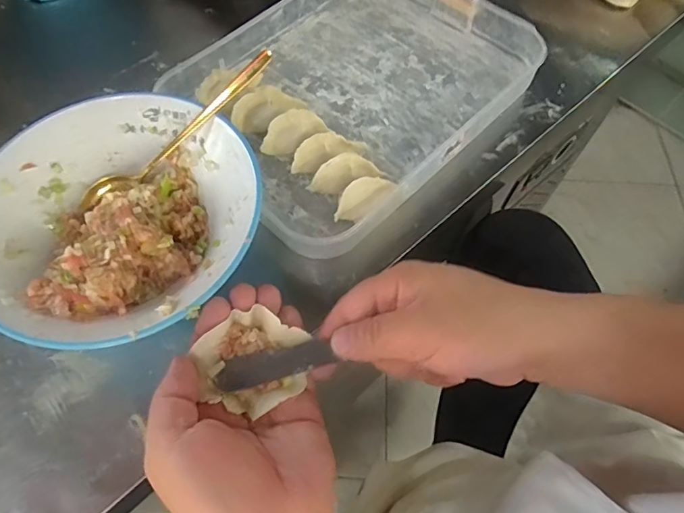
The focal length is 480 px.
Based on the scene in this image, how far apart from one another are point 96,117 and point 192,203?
0.099 meters

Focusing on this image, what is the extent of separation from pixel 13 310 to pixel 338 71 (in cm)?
34.0

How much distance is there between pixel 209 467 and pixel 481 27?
46.0 centimetres

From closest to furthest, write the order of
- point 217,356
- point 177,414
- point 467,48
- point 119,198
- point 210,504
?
point 210,504 → point 177,414 → point 217,356 → point 119,198 → point 467,48

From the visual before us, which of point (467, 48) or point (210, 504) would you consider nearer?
point (210, 504)

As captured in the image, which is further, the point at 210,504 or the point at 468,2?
the point at 468,2

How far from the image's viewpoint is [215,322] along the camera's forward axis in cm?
28.9

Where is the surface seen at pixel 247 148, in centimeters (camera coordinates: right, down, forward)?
(-6.7, -7.6, 33.9)

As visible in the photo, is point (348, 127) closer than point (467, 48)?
Yes

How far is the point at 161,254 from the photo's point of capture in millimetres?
321

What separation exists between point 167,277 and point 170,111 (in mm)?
131

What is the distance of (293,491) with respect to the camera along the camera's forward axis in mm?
235

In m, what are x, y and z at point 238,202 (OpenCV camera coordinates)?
(-0.073, -0.037, 0.333)

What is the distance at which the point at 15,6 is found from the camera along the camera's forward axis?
1.861 ft

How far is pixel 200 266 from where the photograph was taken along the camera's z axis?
0.321m

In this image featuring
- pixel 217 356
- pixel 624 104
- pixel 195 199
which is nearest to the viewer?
pixel 217 356

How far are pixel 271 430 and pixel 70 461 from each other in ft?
0.463

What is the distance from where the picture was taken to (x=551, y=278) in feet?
1.898

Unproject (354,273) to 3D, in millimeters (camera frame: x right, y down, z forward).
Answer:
(9, 13, 365)

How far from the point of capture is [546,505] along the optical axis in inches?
11.46

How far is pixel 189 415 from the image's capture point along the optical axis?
25.8 centimetres

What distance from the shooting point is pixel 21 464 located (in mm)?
299

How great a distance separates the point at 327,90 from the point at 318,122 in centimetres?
7.0
